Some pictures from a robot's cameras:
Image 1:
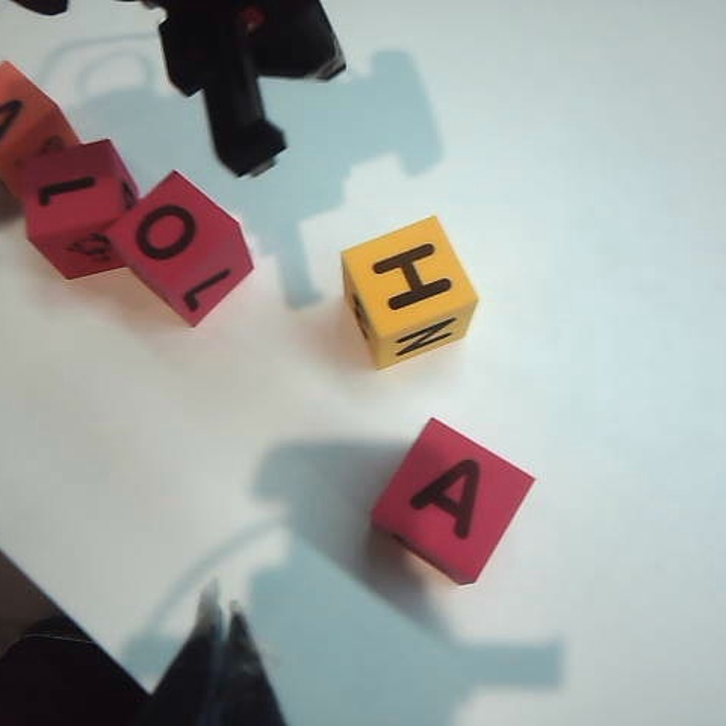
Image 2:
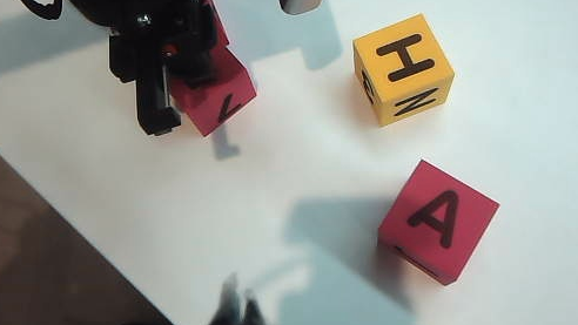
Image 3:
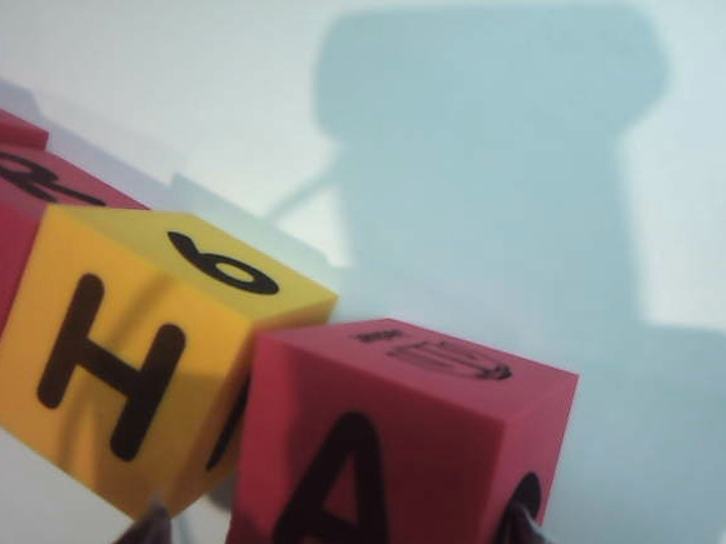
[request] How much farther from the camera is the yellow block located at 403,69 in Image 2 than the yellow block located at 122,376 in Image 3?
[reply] 23.1 cm
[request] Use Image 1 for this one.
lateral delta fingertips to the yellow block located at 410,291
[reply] Right by 6.2 cm
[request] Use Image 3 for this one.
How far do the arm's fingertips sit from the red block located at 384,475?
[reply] About 1.1 cm
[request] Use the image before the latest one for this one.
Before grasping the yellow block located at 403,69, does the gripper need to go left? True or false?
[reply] False
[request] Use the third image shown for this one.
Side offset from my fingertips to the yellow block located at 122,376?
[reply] Left by 4.6 cm
